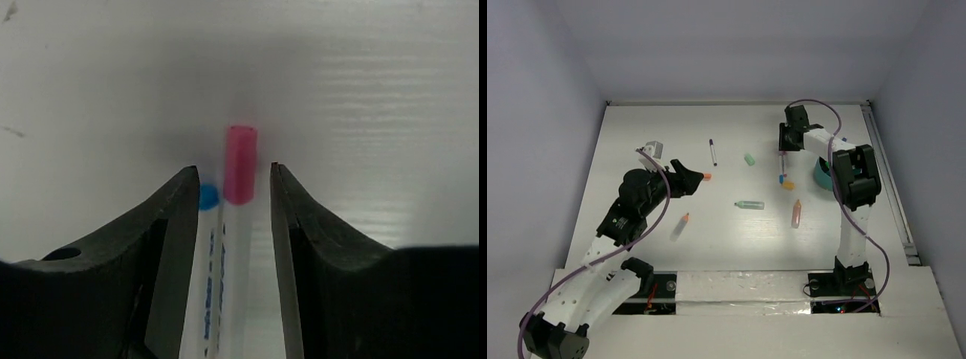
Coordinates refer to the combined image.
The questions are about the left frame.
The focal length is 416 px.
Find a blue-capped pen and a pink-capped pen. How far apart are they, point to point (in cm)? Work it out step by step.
Blue-capped pen: at (207, 199), depth ≈ 17.5 cm
Pink-capped pen: at (241, 164), depth ≈ 17.0 cm
Difference in the image plane ≈ 2.1 cm
Depth difference = 17.5 − 17.0 = 0.5 cm
Distance = √(difference in the image plane² + depth difference²) = √(2.1² + 0.5²) = 2.2 cm
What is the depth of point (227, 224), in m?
0.180
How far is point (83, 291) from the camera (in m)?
0.050
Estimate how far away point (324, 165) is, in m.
0.171
